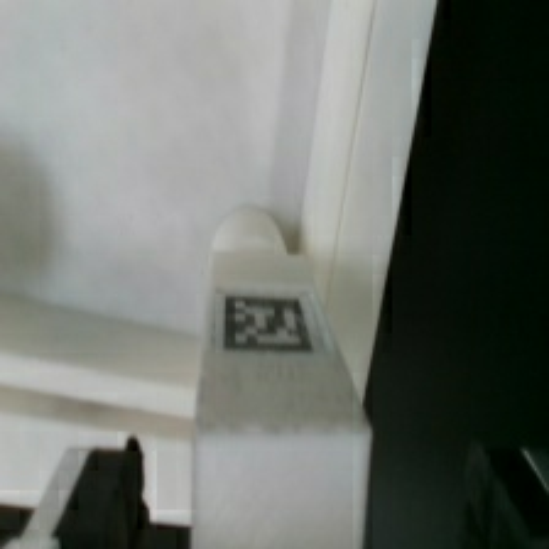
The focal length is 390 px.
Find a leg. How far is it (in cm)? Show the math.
Location: (270, 405)
Edge pixels: (199, 378), (351, 378)
Apparent size = 351 - 199 = 152 px
Actual size ~ 3.0 cm
Depth = focal length * actual size / apparent size = 390 * 3.0 / 152 = 7.7 cm
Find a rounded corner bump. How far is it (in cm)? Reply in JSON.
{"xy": [253, 234], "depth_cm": 14.1}
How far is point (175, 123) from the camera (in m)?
0.14
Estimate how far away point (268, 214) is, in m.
0.16
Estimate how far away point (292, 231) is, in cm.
16.0
